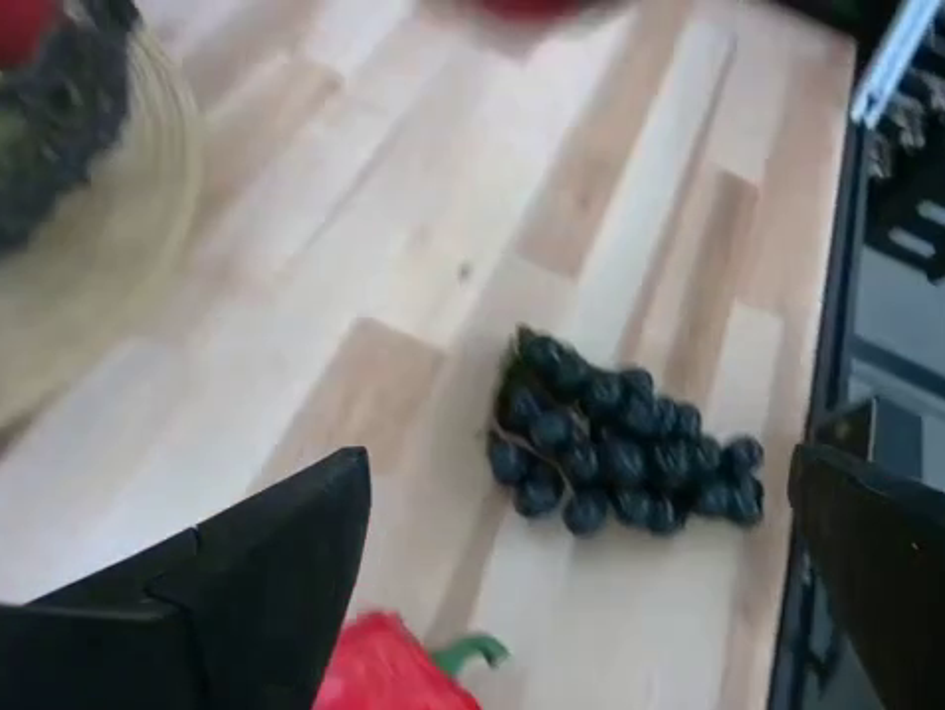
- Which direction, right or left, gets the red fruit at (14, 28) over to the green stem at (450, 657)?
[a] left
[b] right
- b
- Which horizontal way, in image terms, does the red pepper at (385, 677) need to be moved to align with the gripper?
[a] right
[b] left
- a
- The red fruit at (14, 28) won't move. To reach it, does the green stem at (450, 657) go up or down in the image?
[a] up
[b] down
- a
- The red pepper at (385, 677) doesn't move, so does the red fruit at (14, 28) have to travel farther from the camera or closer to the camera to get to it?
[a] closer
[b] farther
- a
